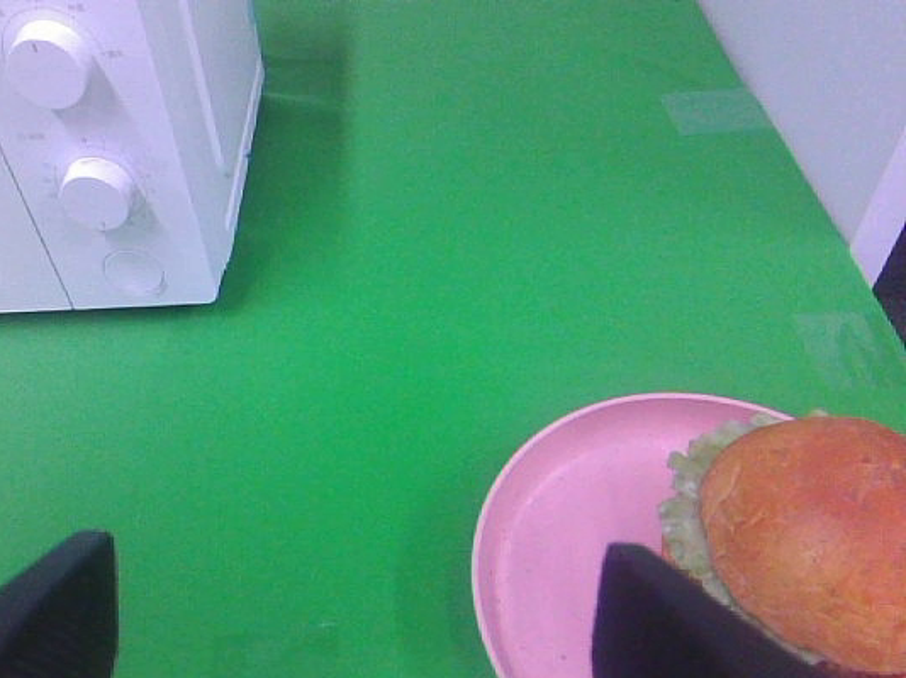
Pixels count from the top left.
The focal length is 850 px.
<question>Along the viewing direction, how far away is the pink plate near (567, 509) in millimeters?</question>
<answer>About 418 mm</answer>
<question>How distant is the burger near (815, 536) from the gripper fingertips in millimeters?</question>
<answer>About 235 mm</answer>
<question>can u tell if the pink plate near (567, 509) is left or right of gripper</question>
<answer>Right</answer>
